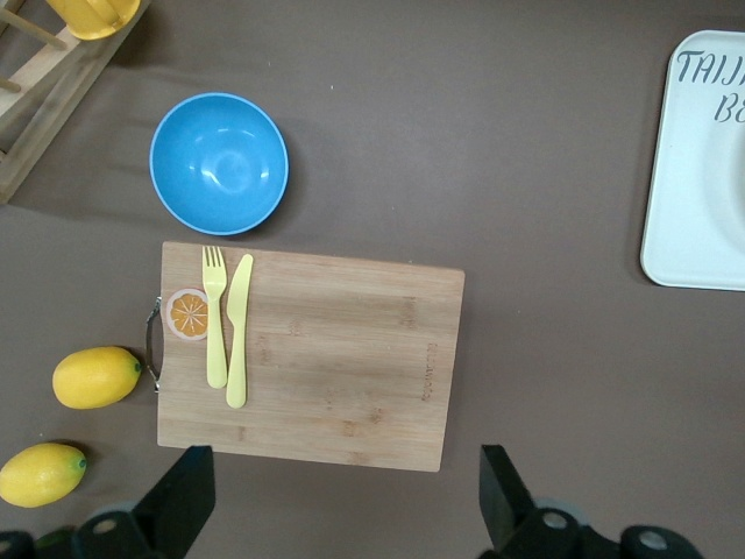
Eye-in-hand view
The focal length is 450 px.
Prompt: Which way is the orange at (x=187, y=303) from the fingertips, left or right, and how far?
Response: 19.4 centimetres left

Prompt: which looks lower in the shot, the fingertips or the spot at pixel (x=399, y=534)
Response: The spot at pixel (x=399, y=534)

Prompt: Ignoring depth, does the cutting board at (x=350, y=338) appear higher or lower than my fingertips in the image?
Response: Higher

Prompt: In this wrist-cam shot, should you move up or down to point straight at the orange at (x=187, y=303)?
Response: Up

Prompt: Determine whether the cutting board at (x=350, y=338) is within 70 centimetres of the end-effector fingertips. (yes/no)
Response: Yes

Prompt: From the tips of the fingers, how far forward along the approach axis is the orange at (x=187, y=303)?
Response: 32.4 centimetres

